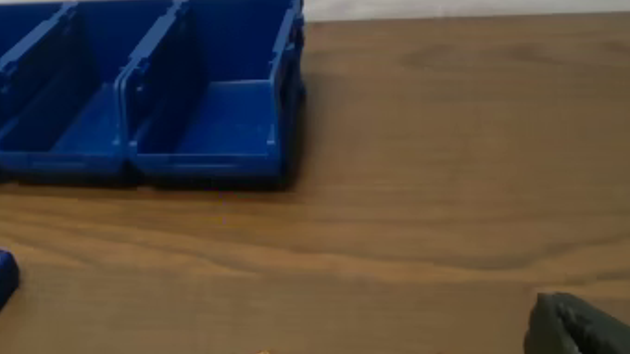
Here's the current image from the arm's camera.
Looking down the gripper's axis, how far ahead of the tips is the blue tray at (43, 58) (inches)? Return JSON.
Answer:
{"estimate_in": 13.6}
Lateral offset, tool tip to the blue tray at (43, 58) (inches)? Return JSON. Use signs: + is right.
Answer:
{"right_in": -6.5}
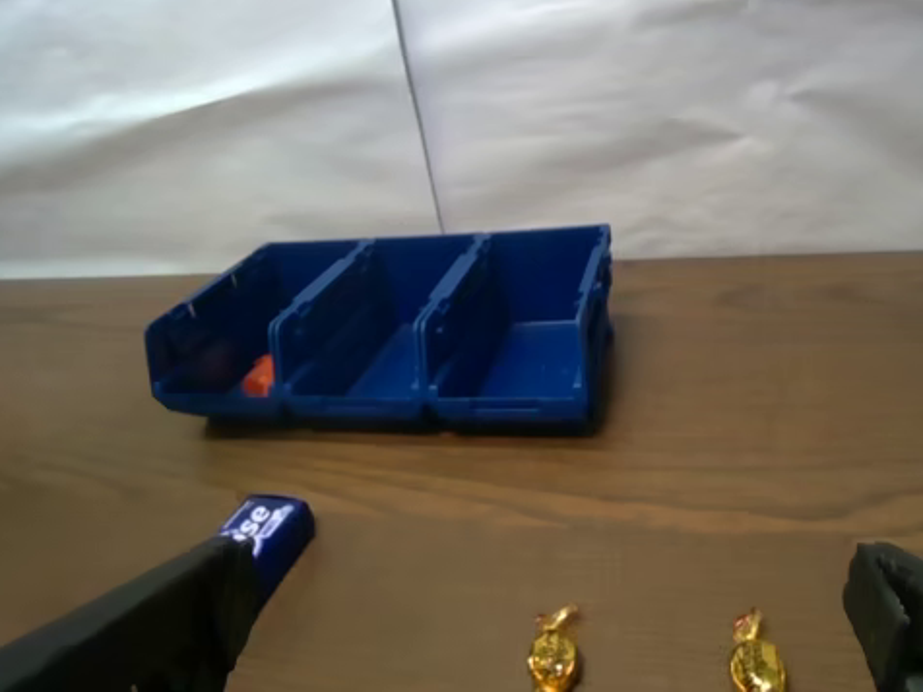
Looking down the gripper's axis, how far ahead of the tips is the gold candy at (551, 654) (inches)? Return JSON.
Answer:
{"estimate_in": 3.8}
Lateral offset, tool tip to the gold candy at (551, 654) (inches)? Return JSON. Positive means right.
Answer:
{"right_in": -0.2}
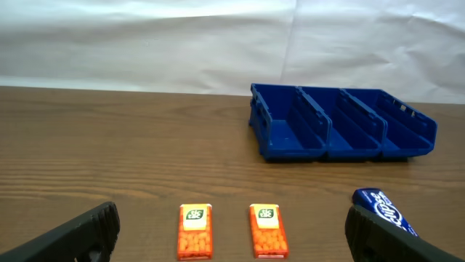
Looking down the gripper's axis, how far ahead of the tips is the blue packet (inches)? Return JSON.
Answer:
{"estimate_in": 7.0}
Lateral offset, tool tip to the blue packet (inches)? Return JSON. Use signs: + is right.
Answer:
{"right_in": 6.9}
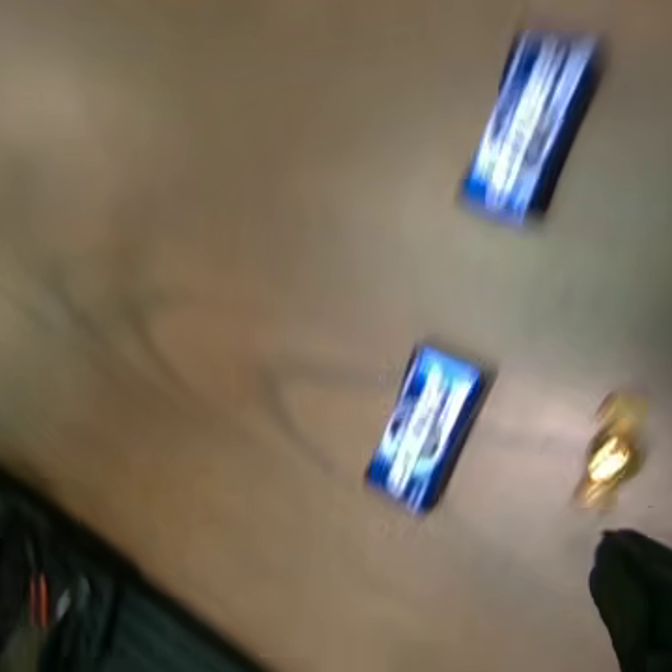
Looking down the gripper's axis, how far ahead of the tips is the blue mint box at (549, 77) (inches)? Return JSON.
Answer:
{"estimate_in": 8.5}
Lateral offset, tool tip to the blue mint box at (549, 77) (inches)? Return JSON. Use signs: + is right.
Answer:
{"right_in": 3.8}
